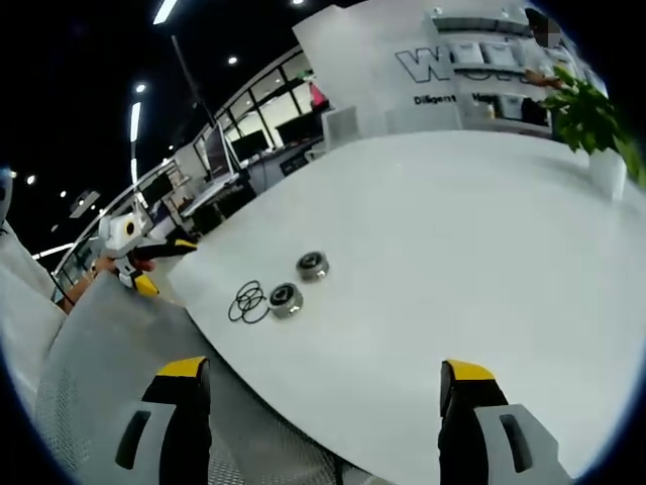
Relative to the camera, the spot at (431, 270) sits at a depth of 22 centimeters.
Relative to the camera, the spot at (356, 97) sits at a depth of 192 centimeters.
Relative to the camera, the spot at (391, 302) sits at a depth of 21 centimeters.
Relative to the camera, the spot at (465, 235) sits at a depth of 24 centimeters.
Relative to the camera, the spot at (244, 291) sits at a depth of 31 centimeters.
